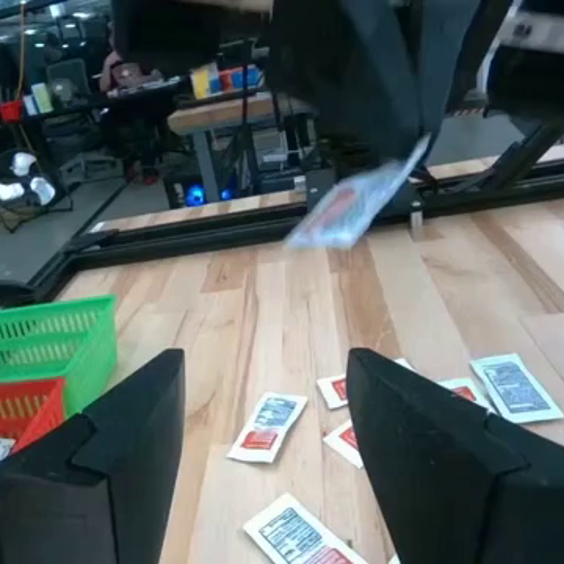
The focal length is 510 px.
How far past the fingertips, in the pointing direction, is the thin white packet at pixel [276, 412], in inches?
7.6 in along the approach axis.
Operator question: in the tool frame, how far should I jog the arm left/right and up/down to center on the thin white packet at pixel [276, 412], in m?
Move 0.025 m right and 0.138 m down.
